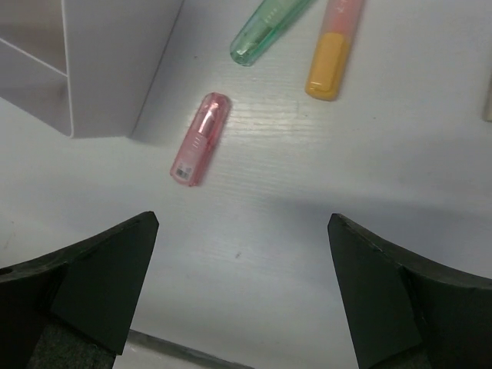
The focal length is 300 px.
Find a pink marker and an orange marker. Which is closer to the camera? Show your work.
Pink marker: at (197, 147), depth: about 26.1 cm
Orange marker: at (340, 21), depth: about 21.5 cm
Depths: 21.5 < 26.1
Answer: orange marker
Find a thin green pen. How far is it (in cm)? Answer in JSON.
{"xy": [274, 15], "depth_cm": 23.1}
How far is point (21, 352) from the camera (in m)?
0.07
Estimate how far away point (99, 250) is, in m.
0.10
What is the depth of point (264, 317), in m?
0.27
